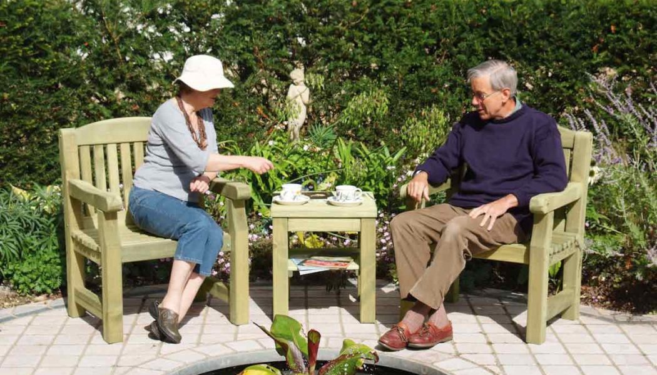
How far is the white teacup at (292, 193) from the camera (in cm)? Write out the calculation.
Opposite edges: (279, 193), (300, 193)
Actual span ≈ 11.8 cm
Span in the image = 300 − 279 = 21 px
Focal length ≈ 910 px
Depth = focal length × actual span / span in the image = 910 × 11.8 / 21 = 511.3 cm
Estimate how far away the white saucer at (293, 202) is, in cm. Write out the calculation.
Opposite edges: (272, 200), (309, 200)
Actual span ≈ 20.9 cm
Span in the image = 309 − 272 = 37 px
Depth = focal length × actual span / span in the image = 910 × 20.9 / 37 = 514.0 cm
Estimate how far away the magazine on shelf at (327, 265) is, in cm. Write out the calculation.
Opposite edges: (294, 266), (354, 262)
Actual span ≈ 33.7 cm
Span in the image = √((354 − 294)² + (266 − 262)²) = 60 px
Depth = focal length × actual span / span in the image = 910 × 33.7 / 60 = 511.1 cm
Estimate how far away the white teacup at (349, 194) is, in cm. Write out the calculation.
Opposite edges: (334, 193), (360, 193)
Actual span ≈ 15.1 cm
Span in the image = 360 − 334 = 26 px
Depth = focal length × actual span / span in the image = 910 × 15.1 / 26 = 528.5 cm
